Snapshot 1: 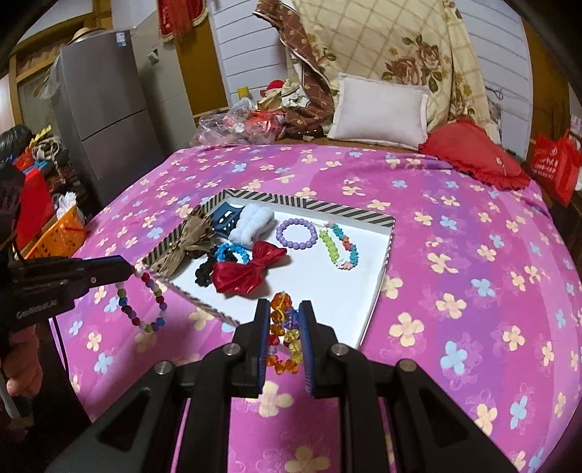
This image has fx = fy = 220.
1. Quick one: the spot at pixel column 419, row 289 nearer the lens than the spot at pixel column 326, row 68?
Yes
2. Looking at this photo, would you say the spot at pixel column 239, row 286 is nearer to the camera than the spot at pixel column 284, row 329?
No
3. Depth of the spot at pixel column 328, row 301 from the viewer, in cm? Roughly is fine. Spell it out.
Twenty-five centimetres
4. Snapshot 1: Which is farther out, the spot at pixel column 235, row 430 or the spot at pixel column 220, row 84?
The spot at pixel column 220, row 84
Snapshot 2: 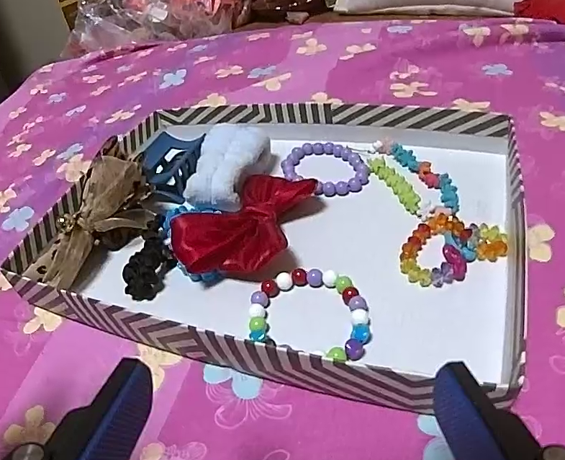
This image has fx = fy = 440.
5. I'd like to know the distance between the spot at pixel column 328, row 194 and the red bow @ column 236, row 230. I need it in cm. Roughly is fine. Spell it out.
Eight centimetres
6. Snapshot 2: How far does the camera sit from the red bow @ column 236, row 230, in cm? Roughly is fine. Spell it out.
Twenty-seven centimetres
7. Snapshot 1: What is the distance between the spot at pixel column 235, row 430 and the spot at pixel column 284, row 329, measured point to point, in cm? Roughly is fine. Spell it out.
Fourteen centimetres
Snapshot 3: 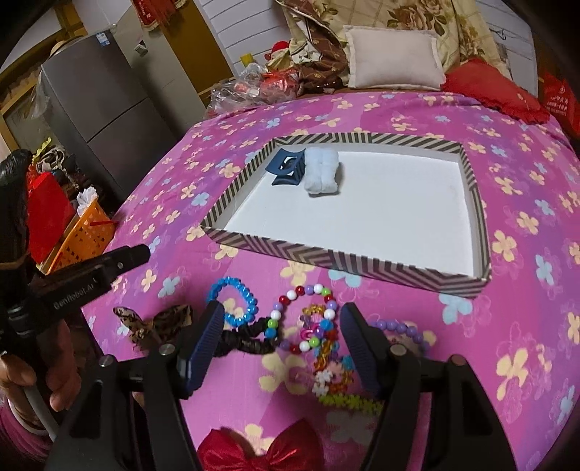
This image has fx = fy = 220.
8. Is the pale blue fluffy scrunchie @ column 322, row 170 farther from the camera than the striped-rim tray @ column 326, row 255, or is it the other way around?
The pale blue fluffy scrunchie
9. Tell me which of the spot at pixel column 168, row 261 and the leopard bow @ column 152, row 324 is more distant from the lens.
The spot at pixel column 168, row 261
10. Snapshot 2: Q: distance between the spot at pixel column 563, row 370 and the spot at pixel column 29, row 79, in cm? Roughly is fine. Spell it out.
One hundred centimetres
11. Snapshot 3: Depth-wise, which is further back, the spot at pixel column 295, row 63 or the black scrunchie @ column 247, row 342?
The spot at pixel column 295, row 63
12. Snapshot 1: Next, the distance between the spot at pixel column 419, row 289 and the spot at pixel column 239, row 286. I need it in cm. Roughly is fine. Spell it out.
Twenty-three centimetres
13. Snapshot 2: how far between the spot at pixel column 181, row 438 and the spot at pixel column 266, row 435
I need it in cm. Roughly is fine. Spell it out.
Four centimetres
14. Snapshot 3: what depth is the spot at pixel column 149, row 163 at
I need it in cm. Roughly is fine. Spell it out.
One hundred eighteen centimetres
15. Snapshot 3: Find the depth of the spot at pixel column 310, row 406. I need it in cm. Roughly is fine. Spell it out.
Fifteen centimetres
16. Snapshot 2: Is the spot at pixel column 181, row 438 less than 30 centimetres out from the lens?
Yes
